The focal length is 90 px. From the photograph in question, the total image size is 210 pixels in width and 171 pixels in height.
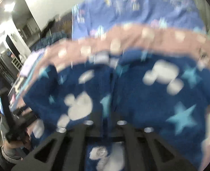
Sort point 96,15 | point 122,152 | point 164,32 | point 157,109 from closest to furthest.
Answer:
point 122,152, point 157,109, point 164,32, point 96,15

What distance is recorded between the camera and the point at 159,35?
13.02 inches

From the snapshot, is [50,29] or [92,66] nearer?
[92,66]

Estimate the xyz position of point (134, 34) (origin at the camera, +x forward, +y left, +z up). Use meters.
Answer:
(0.371, -0.149, 0.254)

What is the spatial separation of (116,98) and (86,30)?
81.9 cm

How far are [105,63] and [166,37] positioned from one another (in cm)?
37.8

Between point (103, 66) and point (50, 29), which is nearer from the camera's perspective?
point (103, 66)

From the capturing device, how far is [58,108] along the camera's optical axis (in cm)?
17.5

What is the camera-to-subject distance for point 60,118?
15.8cm

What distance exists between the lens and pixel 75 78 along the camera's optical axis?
238mm

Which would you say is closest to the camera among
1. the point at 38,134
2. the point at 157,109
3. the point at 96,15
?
the point at 157,109

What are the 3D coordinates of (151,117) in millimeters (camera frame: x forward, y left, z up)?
(119, -75, -51)

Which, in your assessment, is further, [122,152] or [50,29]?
[50,29]

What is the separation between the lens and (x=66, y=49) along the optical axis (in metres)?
0.55

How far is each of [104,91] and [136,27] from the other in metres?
0.42

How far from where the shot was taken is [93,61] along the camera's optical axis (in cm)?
24.7

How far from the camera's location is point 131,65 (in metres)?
0.20

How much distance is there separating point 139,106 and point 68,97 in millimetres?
155

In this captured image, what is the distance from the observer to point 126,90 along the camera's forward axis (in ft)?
0.55

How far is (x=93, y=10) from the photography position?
64.2cm

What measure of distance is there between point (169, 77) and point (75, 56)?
0.49 meters

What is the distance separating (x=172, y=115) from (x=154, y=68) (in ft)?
0.37

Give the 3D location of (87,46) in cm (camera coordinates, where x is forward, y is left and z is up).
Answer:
(52.4, 11.5, 25.1)
